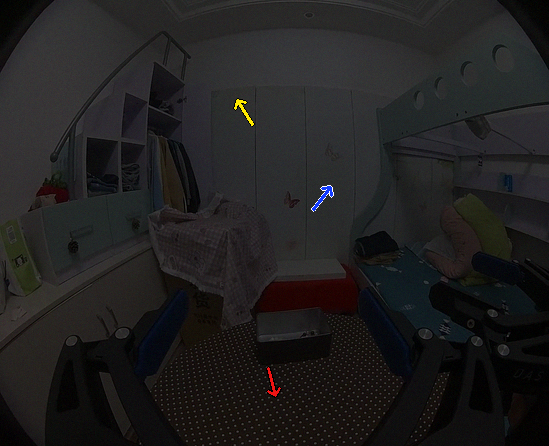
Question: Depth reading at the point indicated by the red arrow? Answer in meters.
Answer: The camera is 0.29 m from the point indicated by the red arrow.

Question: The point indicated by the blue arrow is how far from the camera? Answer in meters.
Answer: Maybe 1.64 m.

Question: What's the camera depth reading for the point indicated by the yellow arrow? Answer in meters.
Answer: About 1.50 m from the camera.

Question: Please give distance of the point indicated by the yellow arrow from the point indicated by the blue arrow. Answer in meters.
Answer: About 1.06 m, straight-line.

